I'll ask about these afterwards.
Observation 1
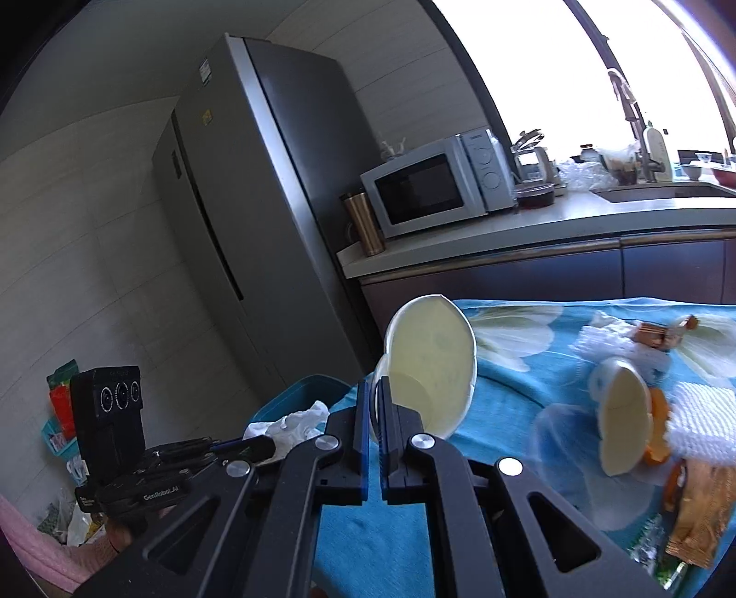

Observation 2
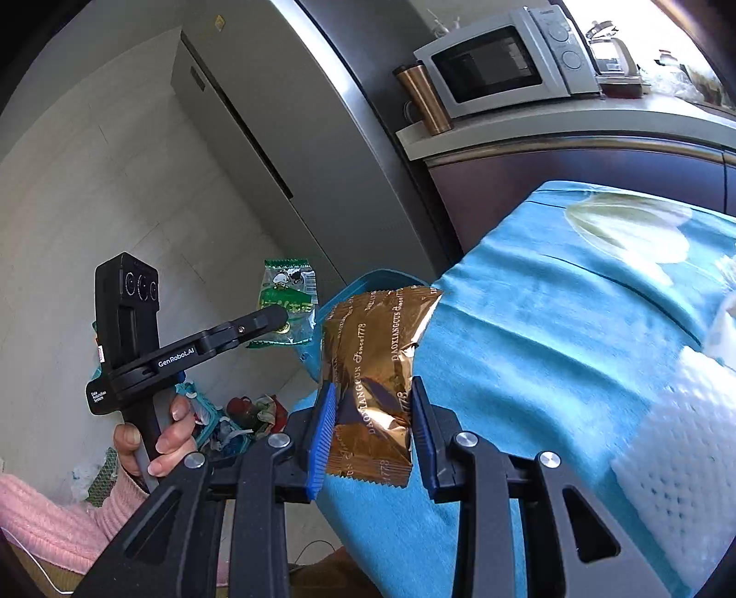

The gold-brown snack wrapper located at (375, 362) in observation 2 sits 11.8 cm from the camera.
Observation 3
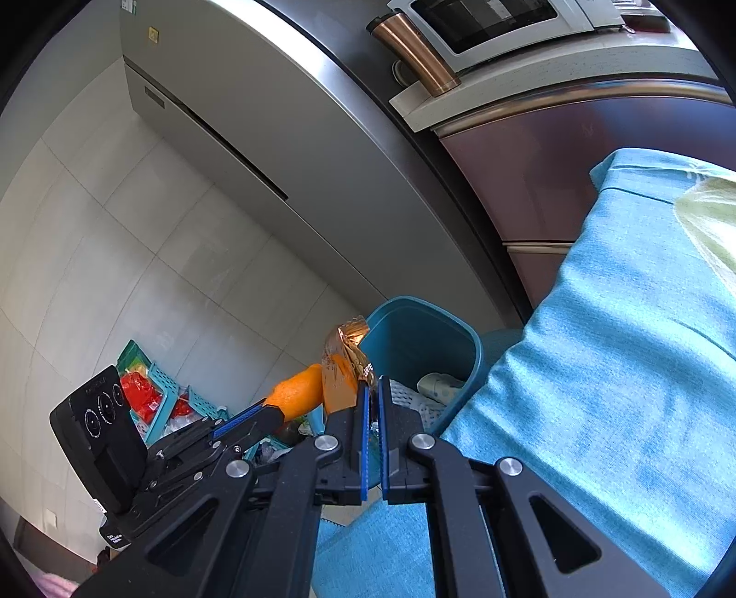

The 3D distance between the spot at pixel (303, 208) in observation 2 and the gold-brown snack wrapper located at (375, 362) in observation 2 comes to 99.0 cm.
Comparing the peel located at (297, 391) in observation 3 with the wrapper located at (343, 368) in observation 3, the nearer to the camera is the wrapper.
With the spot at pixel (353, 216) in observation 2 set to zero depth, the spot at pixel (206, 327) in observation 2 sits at 43.4 cm.
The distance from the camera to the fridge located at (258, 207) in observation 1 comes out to 77.8 cm.
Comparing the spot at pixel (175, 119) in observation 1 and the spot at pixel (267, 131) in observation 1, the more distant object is the spot at pixel (175, 119) in observation 1.
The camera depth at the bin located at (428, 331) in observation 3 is 34.6 cm.
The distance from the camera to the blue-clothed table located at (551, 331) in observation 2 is 16.9 cm.
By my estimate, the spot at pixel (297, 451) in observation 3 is 7.5 cm from the camera.
